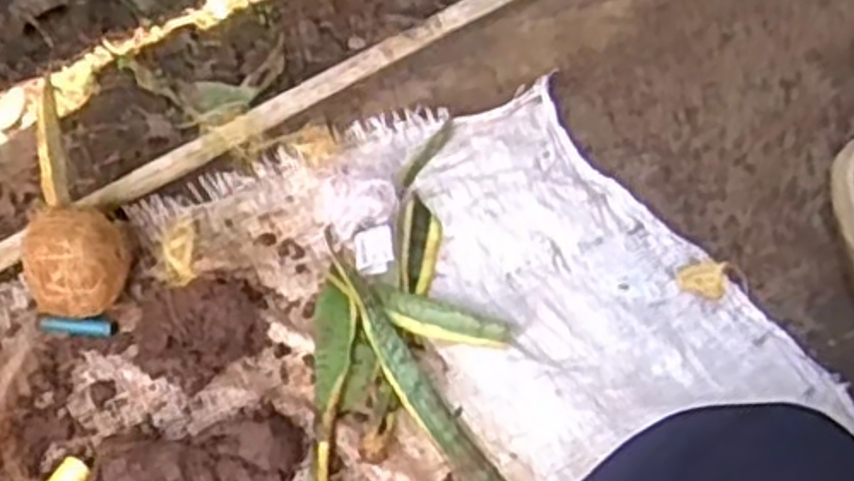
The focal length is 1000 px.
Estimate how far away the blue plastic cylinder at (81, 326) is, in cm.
81.8
